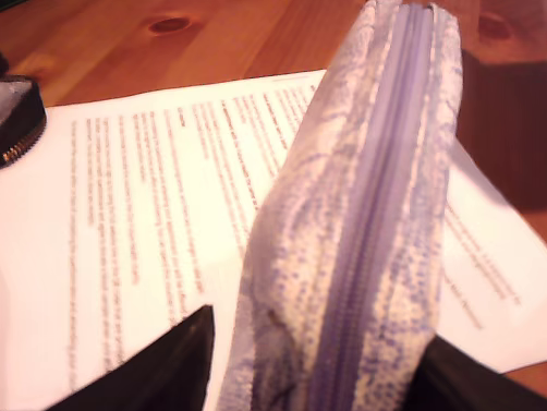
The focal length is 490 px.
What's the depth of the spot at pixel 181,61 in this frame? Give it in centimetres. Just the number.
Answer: 32
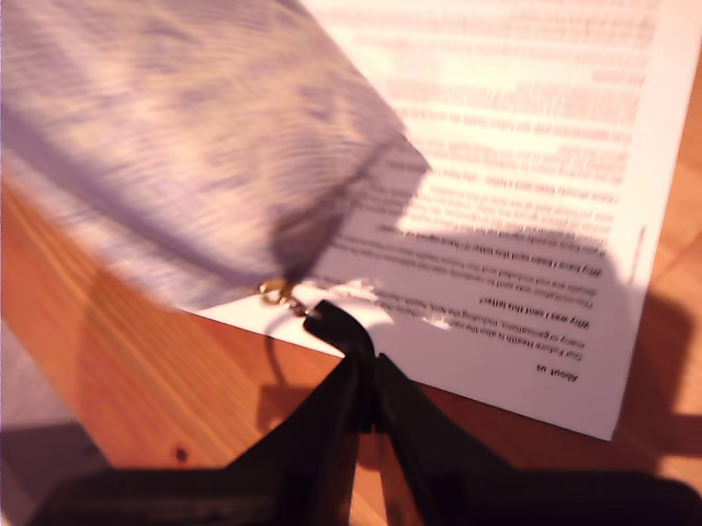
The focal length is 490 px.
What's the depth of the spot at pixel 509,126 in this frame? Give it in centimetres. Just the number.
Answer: 21
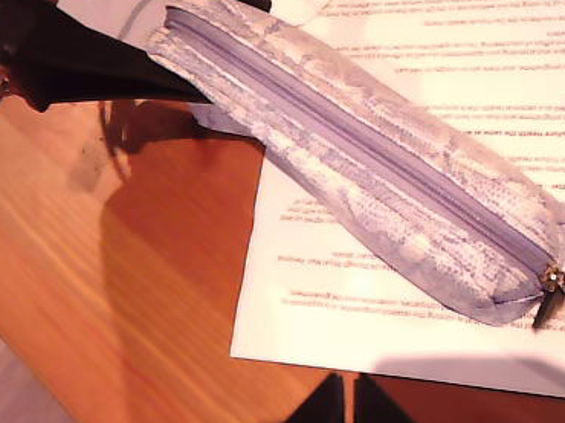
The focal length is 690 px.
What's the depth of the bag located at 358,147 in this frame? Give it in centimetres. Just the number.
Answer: 28
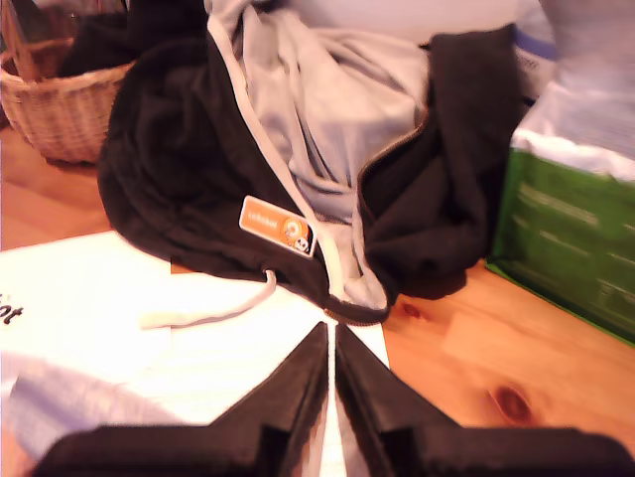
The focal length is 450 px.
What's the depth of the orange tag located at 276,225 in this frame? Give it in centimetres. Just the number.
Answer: 47
